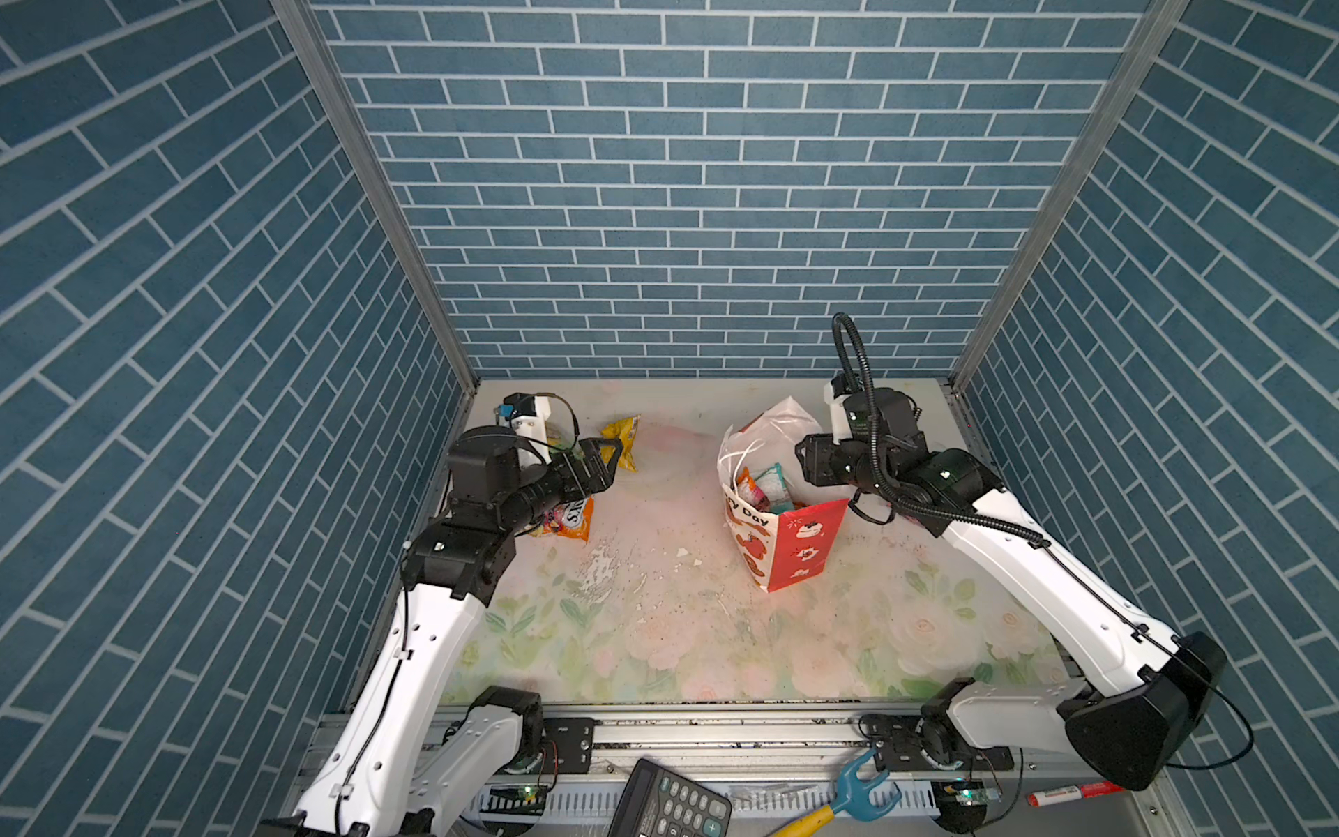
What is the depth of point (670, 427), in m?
1.17
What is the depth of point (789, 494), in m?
0.97
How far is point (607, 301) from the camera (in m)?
1.12
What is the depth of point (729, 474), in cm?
82.0
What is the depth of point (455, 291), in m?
1.10
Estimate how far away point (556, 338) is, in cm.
120.0
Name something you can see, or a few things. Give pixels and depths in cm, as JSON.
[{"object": "teal pink snack packet", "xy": [770, 489], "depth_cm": 96.8}]
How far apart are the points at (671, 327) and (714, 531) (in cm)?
47.2
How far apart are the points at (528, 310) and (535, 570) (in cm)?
56.3
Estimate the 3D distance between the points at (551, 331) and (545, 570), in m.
0.54
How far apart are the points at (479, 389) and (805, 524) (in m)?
0.88
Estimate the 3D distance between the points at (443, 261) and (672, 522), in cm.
70.3
